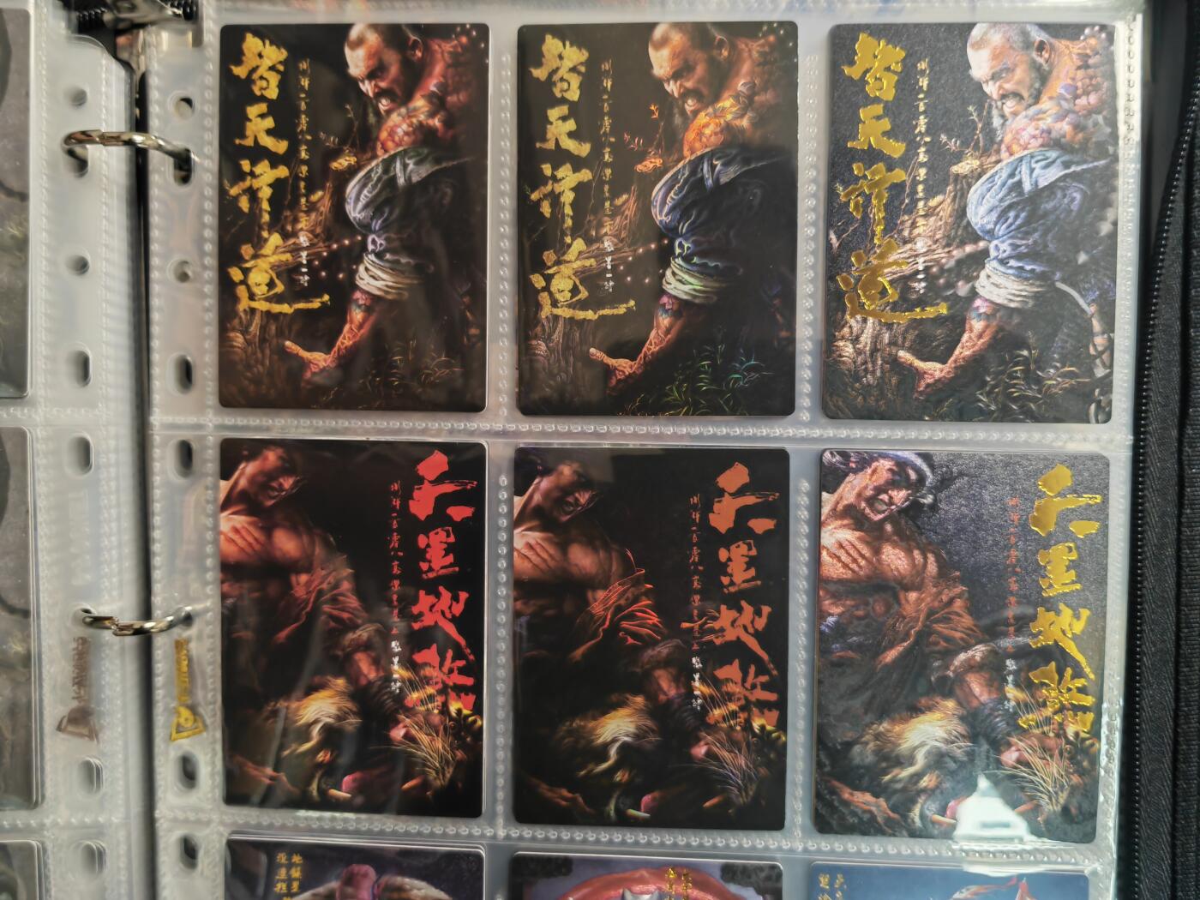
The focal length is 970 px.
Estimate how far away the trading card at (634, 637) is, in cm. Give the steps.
Opposite edges: (651, 450), (651, 827)
Actual size ≈ 8.7 cm
Size in pixels = 827 − 450 = 377 px
Distance from the camera = focal length × actual size ÷ size in pixels = 970 × 8.7 ÷ 377 = 22.4 cm
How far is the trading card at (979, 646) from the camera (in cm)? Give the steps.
Opposite edges: (950, 454), (950, 837)
Actual size ≈ 8.7 cm
Size in pixels = 837 − 454 = 383 px
Distance from the camera = focal length × actual size ÷ size in pixels = 970 × 8.7 ÷ 383 = 22.0 cm
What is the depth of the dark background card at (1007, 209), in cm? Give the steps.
Opposite edges: (977, 22), (974, 420)
Actual size ≈ 8.9 cm
Size in pixels = √((977 − 974)² + (420 − 22)²) = 398 px
Distance from the camera = focal length × actual size ÷ size in pixels = 970 × 8.9 ÷ 398 = 21.7 cm
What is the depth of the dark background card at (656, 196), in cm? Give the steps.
Opposite edges: (656, 22), (656, 415)
Actual size ≈ 8.9 cm
Size in pixels = 415 − 22 = 393 px
Distance from the camera = focal length × actual size ÷ size in pixels = 970 × 8.9 ÷ 393 = 22.0 cm
